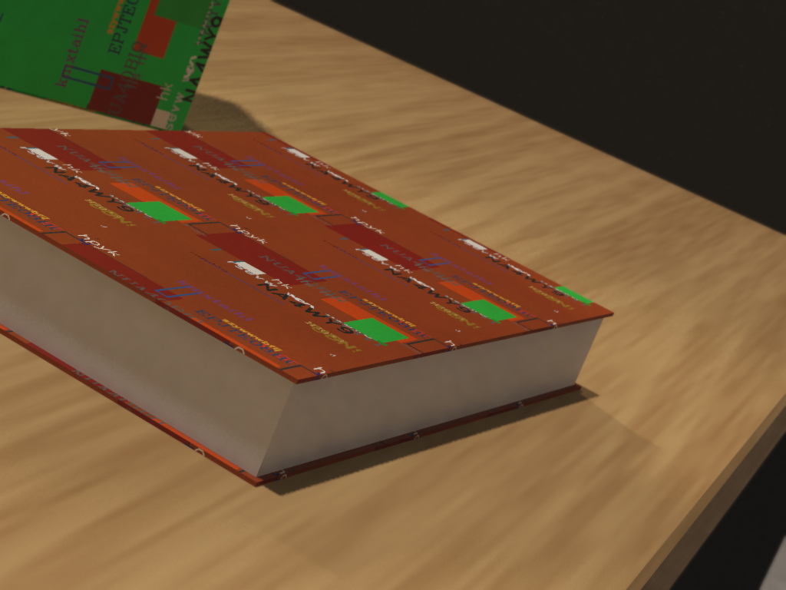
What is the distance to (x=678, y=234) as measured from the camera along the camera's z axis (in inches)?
32.36

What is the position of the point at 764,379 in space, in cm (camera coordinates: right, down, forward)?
(11.9, 2.7, 63.6)

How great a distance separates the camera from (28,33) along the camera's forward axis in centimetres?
60.3

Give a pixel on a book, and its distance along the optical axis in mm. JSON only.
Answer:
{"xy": [266, 297], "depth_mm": 421}

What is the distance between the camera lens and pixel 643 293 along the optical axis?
0.69 metres

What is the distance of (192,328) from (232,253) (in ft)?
0.18

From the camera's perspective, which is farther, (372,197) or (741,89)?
(741,89)

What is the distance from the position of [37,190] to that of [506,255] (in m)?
0.26

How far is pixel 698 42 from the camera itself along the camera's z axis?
0.93m

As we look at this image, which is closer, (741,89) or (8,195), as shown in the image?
(8,195)

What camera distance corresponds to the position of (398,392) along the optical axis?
43.0 centimetres

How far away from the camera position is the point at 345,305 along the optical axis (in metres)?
0.44

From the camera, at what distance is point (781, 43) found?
918 mm

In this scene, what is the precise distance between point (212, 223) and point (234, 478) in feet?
0.31

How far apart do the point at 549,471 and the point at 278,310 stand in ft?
0.28

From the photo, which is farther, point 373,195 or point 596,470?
point 373,195

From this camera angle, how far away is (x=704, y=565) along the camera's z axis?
96.1cm

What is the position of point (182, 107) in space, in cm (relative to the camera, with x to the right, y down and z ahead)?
(-6.7, -6.0, 63.6)
